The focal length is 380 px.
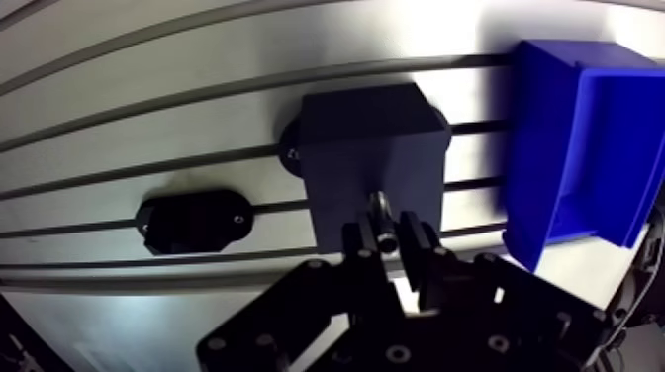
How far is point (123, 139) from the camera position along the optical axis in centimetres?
25.6

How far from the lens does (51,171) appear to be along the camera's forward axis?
10.68 inches

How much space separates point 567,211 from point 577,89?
0.162 m

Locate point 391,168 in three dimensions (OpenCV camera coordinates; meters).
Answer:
(0.037, -0.011, 0.191)

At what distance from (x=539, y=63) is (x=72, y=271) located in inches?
18.29

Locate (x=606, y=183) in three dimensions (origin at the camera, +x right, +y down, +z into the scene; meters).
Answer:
(0.239, -0.005, 0.248)

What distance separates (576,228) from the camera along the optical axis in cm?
27.0

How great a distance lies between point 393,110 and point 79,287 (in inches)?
14.67

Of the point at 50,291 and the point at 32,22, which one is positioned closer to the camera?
the point at 32,22

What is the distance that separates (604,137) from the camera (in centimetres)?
24.2

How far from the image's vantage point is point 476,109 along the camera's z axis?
0.802ft

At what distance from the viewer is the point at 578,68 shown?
15.3 centimetres

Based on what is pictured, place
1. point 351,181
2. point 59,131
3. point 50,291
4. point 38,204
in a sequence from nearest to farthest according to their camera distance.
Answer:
point 351,181 → point 59,131 → point 38,204 → point 50,291

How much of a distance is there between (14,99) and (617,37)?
1.557ft

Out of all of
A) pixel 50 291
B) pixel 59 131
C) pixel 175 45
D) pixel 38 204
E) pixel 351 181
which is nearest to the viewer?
pixel 351 181

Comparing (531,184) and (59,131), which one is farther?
(59,131)

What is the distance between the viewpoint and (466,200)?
0.954ft

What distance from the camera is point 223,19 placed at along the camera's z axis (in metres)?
0.213

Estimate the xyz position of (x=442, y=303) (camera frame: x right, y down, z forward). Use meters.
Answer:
(0.039, 0.036, 0.111)

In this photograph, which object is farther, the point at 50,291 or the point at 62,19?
the point at 50,291

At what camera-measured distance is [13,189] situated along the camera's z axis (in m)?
0.282

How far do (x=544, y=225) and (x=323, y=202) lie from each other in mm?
147

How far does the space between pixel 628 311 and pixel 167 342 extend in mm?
593
